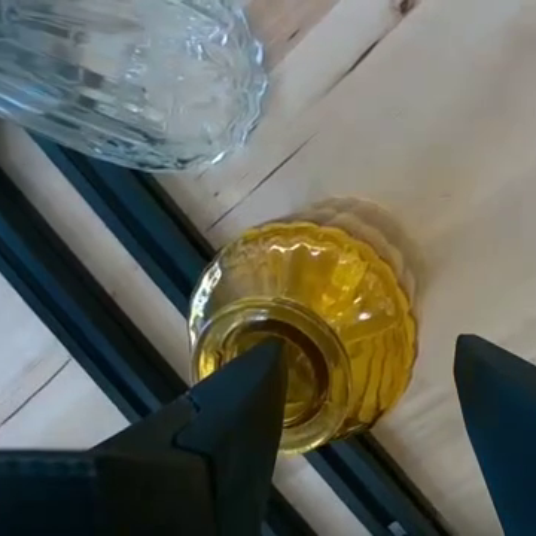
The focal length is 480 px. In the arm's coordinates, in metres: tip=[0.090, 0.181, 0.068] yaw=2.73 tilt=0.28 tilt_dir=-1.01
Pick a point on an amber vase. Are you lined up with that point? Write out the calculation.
Amber vase: pixel (301, 335)
Spot straight below the gripper: (412, 282)
Gap right in the picture ≈ -0.017 m
Gap up in the picture ≈ 0.004 m
Picture right, in the arm's axes = (cos(yaw), sin(yaw)) = (cos(2.73), sin(2.73)) = (-0.916, 0.400)
Picture up, in the arm's axes = (-sin(yaw), cos(yaw)) = (-0.400, -0.916)
Move = gap right · picture right + gap up · picture up = -0.017 · (-0.916, 0.400) + 0.004 · (-0.400, -0.916) = (0.014, -0.010) m
Goal = tip + move = (0.090, 0.181) + (0.014, -0.010) = (0.104, 0.171) m
Length of the move = √(0.014² + (-0.010)²) = 0.017 m
Lined up (within 0.02 m)? 0.017 < 0.02, so yes
